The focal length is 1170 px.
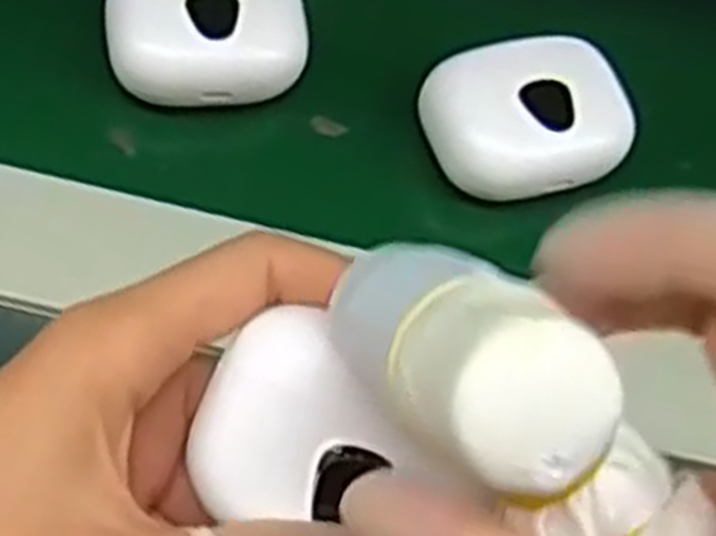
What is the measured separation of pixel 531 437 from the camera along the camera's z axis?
15.4 cm

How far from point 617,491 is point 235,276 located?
7.8cm

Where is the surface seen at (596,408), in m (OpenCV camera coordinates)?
(0.029, 0.018, 0.157)

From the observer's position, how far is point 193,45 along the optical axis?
336mm

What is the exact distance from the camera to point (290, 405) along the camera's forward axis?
0.714 ft

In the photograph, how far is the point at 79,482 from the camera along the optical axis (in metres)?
0.197

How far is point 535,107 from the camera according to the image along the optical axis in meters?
0.348

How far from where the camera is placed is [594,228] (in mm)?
197

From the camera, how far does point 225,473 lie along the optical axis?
21.7 cm

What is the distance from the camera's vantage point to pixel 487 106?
348 millimetres

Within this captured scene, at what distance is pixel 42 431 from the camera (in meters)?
0.197

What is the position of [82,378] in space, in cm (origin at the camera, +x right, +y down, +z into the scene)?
(-4.8, 1.9, 20.1)

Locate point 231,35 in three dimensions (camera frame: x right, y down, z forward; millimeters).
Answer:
(-37, -68, 339)
